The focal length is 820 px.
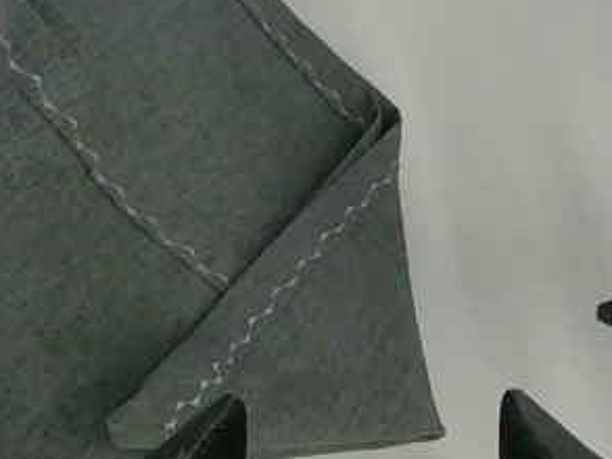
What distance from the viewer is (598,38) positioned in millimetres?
744

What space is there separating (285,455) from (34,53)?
21.9 cm

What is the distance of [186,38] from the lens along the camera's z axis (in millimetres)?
464

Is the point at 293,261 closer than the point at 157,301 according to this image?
No

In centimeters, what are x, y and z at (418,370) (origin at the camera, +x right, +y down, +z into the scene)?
(6.5, 8.1, 45.9)

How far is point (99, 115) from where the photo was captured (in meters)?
0.38

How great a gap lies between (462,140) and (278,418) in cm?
27.6

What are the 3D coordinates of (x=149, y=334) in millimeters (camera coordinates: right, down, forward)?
(-73, 50, 387)

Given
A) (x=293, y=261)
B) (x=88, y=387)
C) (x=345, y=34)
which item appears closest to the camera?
(x=88, y=387)

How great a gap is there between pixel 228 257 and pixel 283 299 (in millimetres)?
35

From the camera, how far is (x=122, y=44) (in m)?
0.44

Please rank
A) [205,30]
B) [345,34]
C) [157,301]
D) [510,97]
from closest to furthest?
1. [157,301]
2. [205,30]
3. [345,34]
4. [510,97]

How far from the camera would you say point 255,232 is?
0.45 metres

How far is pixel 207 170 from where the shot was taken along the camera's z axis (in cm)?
44.3

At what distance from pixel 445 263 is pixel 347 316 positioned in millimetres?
104

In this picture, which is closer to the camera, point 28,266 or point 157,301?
point 28,266

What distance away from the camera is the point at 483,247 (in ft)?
1.80

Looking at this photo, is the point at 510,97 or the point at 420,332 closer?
the point at 420,332

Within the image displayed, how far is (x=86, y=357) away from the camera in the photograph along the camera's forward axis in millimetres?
364

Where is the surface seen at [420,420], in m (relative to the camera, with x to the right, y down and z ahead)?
(0.063, 0.105, 0.438)

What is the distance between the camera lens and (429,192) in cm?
53.7

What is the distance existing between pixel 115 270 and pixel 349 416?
135 mm

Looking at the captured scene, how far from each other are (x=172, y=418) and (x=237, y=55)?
8.78 inches
